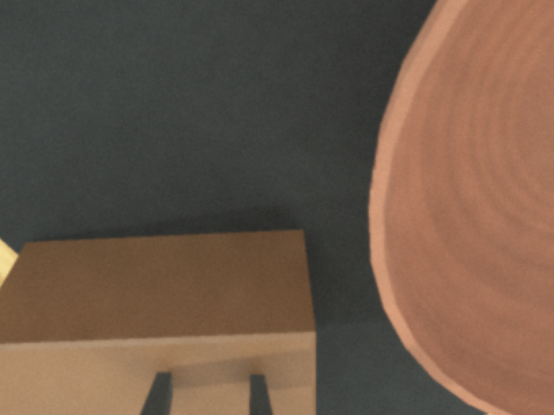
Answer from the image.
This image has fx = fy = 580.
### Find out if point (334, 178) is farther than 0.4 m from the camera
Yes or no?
No

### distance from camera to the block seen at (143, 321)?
0.154 m

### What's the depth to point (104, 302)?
0.161 m

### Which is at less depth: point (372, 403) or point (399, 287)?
Point (399, 287)

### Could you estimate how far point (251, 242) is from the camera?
0.183 m

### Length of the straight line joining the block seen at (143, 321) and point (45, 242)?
0.056 m

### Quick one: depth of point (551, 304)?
0.185 m

